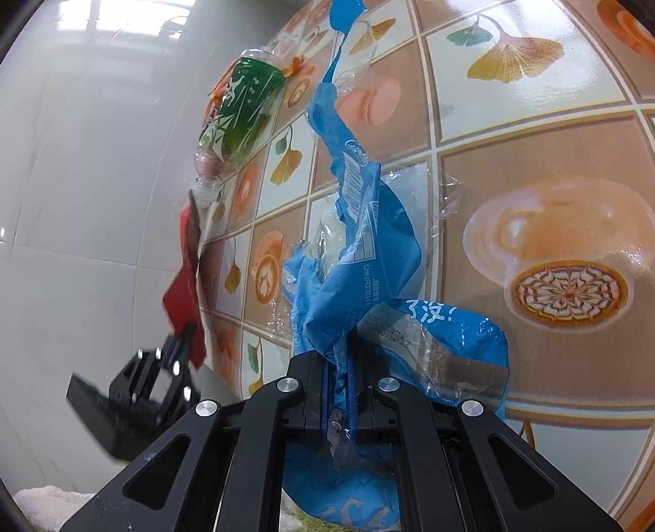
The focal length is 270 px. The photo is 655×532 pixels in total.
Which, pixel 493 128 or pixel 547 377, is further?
pixel 493 128

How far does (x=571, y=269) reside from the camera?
0.197 feet

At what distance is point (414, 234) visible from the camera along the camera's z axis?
0.363ft

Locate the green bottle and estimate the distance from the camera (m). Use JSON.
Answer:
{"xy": [239, 110], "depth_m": 0.289}

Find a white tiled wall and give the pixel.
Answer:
(75, 200)

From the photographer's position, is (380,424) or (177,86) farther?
(177,86)

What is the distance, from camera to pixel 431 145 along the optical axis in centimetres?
10.8

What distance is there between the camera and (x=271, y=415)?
64 millimetres

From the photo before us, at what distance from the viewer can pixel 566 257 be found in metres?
0.06

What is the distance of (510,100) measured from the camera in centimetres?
7.5

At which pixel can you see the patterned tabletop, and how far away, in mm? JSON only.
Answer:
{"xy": [551, 166], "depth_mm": 64}

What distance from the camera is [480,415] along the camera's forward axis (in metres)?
0.06

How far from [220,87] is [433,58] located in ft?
1.01

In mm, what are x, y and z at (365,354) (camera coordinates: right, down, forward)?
(14, 33, 94)

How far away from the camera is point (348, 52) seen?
178 millimetres

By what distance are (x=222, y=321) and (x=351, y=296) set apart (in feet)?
0.85

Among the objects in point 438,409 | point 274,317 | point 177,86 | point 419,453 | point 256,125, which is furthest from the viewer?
point 177,86

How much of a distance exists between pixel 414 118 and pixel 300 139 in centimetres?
11.9

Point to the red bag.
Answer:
[185,287]

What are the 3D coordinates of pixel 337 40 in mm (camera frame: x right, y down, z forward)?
(5, -227, 198)

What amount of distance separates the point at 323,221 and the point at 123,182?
1.524ft
